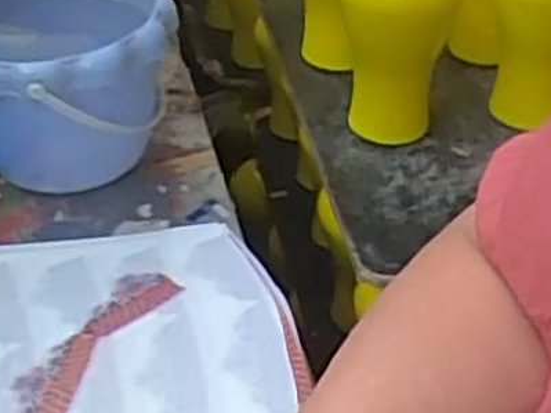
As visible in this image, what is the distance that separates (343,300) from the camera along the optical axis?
94.5cm

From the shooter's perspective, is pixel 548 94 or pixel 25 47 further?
pixel 548 94

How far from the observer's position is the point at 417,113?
2.585 feet

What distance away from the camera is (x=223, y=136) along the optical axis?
49.81 inches

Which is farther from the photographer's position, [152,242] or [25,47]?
[25,47]

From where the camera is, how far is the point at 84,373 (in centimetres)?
49.5

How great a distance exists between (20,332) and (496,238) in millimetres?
281

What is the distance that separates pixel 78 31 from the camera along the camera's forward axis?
64.8cm

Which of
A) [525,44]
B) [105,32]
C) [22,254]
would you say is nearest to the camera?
[22,254]

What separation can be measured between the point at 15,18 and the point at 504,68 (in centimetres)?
39.3

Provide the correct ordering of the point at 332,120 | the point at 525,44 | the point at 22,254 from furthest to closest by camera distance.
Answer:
the point at 332,120
the point at 525,44
the point at 22,254

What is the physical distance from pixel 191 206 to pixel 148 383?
15.2 centimetres

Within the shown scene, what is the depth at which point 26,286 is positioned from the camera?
0.55 m

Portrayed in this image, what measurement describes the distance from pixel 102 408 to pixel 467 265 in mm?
209

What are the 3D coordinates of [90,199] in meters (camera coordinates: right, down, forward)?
(-0.123, -0.005, 0.623)

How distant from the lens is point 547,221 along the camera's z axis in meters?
0.33

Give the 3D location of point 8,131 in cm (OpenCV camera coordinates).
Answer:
(-16.5, -4.6, 57.6)

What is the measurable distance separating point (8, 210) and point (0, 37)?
124 millimetres

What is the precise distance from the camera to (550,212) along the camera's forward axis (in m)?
0.33

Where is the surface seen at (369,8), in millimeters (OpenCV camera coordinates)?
(69, -145, 666)

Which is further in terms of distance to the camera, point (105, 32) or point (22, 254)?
point (105, 32)

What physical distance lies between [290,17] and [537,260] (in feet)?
2.27

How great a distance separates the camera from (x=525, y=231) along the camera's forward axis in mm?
349
